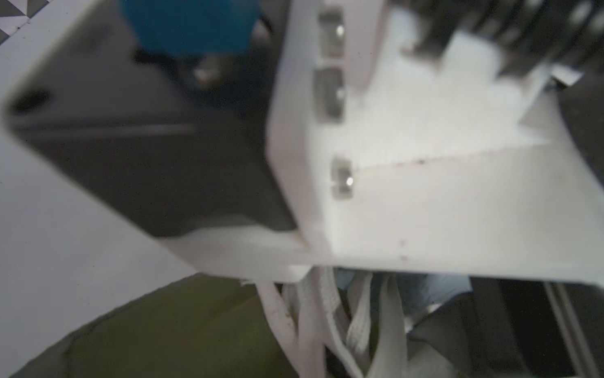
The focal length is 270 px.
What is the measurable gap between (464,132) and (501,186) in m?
0.012

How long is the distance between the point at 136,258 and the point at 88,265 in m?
0.037

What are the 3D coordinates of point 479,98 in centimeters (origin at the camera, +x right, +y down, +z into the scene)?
(3.2, -1.5, 4.5)

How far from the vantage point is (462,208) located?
48 millimetres

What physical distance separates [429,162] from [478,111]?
0.012 metres

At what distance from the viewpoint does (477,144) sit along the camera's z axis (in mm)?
51

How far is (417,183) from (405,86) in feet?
0.057

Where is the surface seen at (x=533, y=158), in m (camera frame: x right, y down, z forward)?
(0.048, -0.006, 0.049)

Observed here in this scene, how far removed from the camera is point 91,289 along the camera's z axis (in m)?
0.252

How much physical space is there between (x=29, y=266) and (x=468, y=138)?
0.334 meters

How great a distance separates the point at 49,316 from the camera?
0.822 feet

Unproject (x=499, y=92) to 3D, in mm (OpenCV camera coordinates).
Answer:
(35, -16, 44)

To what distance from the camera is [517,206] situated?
0.046m

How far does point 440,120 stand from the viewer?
48 mm

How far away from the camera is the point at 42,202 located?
27.6 centimetres

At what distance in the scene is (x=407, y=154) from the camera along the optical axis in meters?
0.053

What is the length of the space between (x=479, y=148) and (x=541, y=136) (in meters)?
0.014

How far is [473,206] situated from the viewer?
0.157 feet
